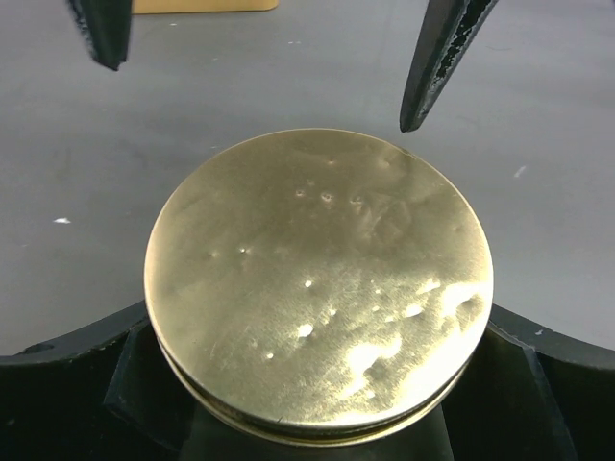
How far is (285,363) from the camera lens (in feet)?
0.239

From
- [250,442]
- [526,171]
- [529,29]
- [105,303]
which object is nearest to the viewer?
[250,442]

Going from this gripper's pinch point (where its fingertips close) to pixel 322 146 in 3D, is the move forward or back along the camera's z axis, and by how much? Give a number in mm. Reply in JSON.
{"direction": "back", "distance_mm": 42}

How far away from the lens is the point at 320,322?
3.06 inches

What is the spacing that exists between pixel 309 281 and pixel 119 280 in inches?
4.15

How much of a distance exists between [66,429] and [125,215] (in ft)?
0.396

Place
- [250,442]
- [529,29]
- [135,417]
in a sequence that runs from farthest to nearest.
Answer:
[529,29], [250,442], [135,417]

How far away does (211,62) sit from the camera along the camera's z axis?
0.237 metres

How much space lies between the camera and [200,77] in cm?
22.8

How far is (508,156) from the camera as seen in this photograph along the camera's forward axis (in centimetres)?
20.6

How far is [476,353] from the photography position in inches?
3.71

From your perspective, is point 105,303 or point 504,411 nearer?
point 504,411

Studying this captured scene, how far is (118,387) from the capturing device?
0.260 feet

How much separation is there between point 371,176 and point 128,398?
0.260 feet

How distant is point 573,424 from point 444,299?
1.18 inches

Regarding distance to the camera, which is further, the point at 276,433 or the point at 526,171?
the point at 526,171

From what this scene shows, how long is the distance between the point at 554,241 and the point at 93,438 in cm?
19.2

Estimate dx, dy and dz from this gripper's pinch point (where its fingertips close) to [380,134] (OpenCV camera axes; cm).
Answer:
(3.7, -7.3, 6.0)

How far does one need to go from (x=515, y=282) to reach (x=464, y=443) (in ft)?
0.275

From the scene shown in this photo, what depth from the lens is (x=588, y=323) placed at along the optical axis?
15.5 cm

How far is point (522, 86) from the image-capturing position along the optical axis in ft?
0.797

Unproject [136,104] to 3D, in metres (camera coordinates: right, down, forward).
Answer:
(-0.100, -0.072, 0.212)

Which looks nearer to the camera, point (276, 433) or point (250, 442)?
point (276, 433)

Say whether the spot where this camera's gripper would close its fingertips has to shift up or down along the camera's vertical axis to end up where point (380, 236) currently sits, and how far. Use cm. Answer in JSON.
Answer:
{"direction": "up", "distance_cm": 1.8}

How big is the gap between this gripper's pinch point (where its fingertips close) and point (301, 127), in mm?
98

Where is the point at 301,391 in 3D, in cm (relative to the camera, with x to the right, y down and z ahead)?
(-0.2, 3.0, 7.0)

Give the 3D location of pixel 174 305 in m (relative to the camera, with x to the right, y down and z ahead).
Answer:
(-0.029, 0.016, 0.079)
